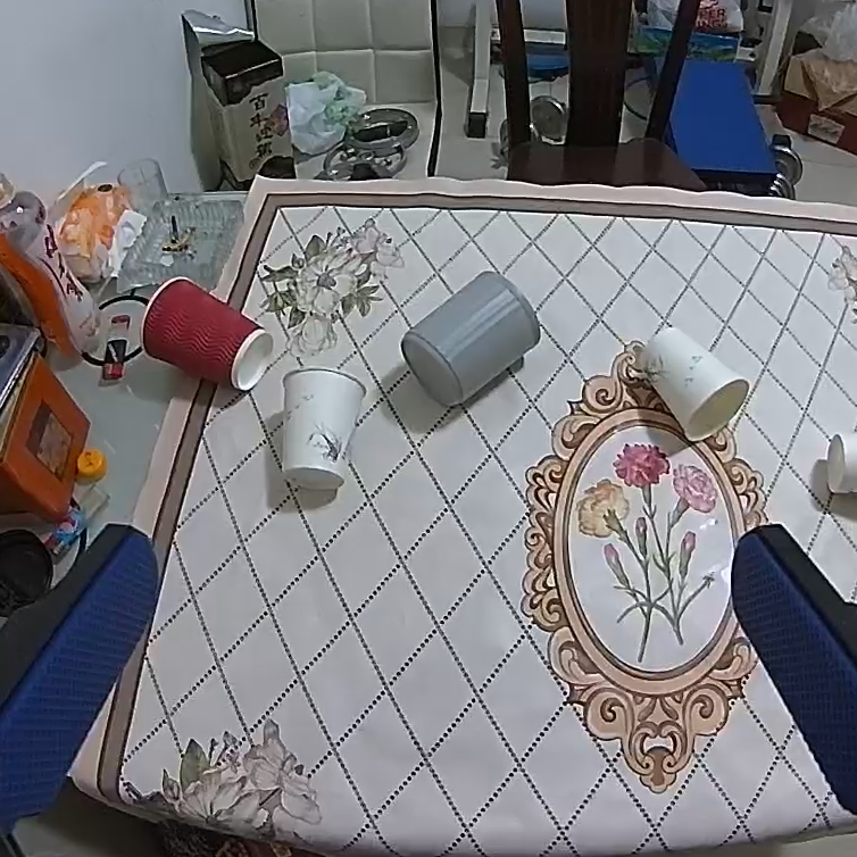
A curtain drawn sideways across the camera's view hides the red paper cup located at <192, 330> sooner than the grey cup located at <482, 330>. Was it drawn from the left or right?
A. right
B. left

B

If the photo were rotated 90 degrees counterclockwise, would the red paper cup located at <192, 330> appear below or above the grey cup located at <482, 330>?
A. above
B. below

B

